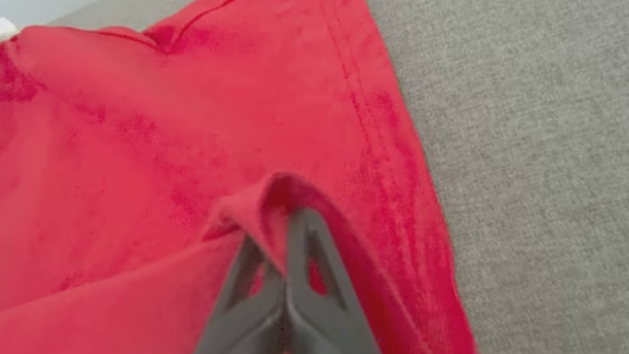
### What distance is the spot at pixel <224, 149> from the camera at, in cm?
19.7 centimeters

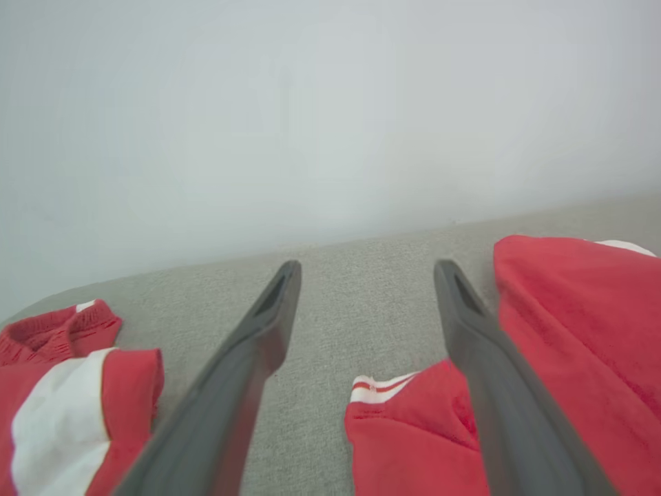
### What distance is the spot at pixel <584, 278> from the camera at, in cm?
21.8 centimeters

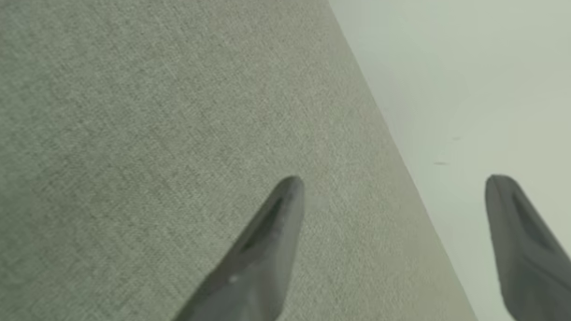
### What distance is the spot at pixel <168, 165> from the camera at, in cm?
20.0 centimeters

